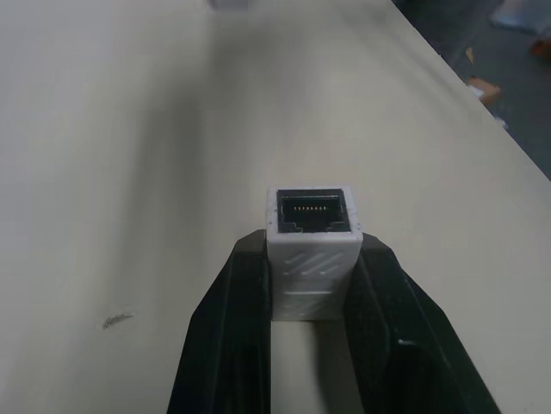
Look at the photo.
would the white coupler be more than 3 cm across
No
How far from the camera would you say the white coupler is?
7.3 cm
